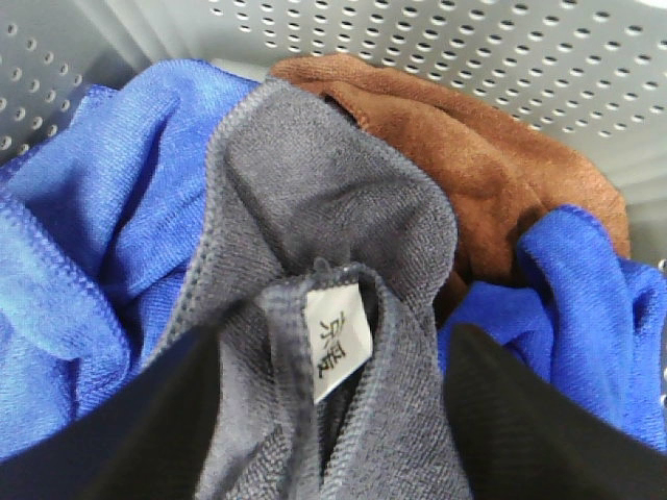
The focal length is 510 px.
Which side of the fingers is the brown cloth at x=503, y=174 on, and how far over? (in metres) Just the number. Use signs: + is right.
0.074

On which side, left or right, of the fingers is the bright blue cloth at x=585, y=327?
right

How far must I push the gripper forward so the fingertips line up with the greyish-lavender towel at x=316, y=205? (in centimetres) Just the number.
6.2

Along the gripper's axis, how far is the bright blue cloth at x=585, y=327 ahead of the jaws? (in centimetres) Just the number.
4.3

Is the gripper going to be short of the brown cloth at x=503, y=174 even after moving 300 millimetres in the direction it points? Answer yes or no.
No

